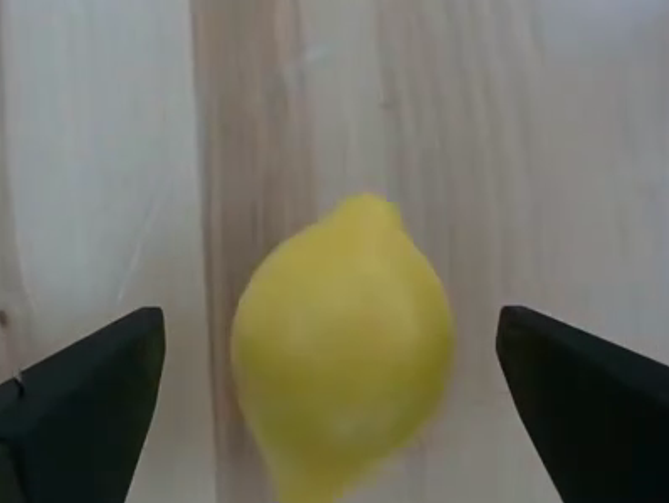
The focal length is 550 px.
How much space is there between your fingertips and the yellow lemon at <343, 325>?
11 millimeters.
